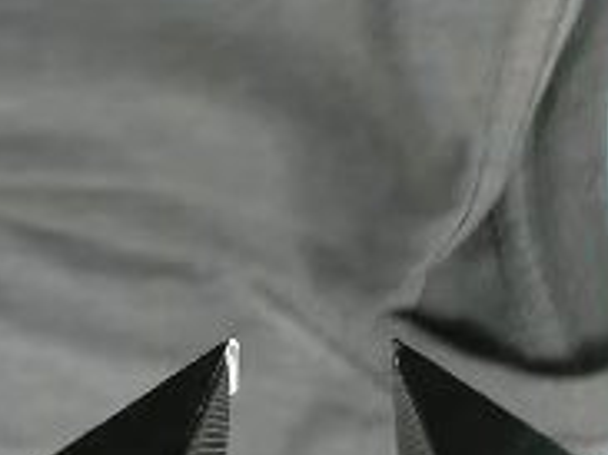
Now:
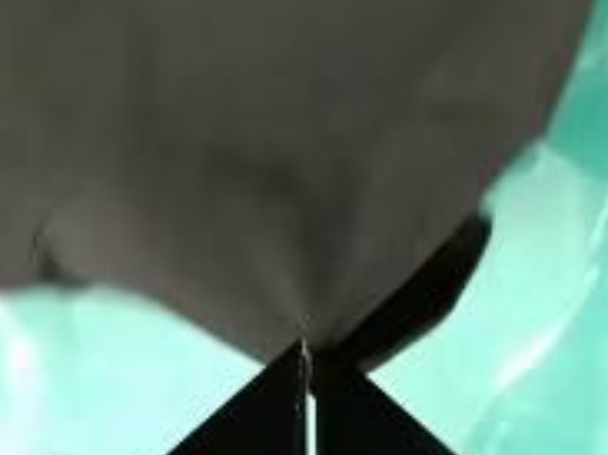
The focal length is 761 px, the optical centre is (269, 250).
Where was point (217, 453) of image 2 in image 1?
on the gripper
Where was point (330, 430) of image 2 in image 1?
on the gripper
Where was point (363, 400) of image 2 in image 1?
on the gripper
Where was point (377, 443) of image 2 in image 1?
on the gripper
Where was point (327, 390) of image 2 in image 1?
on the gripper
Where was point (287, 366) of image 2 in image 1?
on the gripper
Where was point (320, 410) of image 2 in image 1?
on the gripper
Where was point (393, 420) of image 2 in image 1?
on the gripper
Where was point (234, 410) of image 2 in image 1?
on the gripper
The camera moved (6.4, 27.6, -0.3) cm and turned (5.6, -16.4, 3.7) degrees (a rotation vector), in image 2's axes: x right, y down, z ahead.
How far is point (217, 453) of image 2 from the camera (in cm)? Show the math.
In image 1: it moves with the camera, so can't triangulate
Depth ≈ 11.2 cm
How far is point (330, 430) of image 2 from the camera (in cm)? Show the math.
In image 1: it moves with the camera, so can't triangulate
Depth ≈ 13.7 cm
